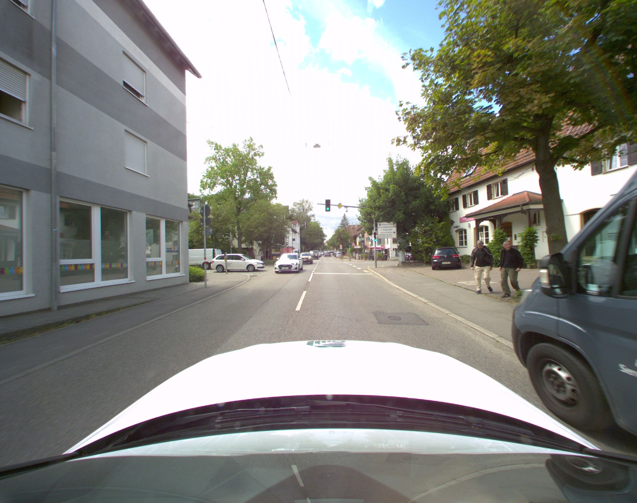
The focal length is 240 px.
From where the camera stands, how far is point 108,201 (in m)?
7.97

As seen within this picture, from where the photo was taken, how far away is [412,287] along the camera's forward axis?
9.97 metres

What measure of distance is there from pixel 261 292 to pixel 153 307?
3.54 metres

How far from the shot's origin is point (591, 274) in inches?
75.3

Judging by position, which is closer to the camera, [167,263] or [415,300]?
[415,300]

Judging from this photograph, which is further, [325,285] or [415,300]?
[325,285]

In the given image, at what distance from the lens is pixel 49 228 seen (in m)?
6.37

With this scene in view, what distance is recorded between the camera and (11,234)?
19.9ft

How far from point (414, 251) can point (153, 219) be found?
18.4 metres

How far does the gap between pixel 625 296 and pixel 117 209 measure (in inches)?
461

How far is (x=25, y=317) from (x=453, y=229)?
2380cm

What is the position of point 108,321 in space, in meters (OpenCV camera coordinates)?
(-5.05, 1.66, 5.62)

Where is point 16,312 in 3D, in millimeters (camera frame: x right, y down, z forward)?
(-7274, 1455, 5665)

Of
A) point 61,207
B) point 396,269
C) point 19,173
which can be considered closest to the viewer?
point 19,173

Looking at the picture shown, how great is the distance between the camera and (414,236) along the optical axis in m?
19.9

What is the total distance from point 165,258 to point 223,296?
4.10 metres

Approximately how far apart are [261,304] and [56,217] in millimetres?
5930

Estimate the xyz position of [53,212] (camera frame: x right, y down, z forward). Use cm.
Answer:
(-730, -99, 646)

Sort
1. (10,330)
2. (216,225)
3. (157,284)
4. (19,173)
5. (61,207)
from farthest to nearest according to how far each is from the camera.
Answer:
(216,225), (157,284), (61,207), (19,173), (10,330)

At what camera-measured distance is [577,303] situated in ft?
6.41

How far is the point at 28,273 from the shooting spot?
237 inches

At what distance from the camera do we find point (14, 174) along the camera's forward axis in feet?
18.7

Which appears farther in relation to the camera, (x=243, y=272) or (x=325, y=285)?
(x=243, y=272)
